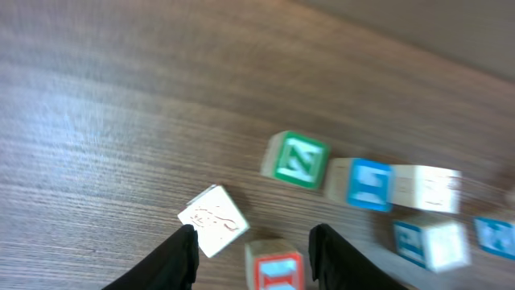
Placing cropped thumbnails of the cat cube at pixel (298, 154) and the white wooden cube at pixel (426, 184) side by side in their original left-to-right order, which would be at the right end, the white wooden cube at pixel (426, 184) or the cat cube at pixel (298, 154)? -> The white wooden cube.
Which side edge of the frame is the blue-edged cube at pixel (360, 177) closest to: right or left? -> Right.
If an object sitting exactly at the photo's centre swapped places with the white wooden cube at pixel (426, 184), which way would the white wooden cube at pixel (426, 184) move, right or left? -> Left.
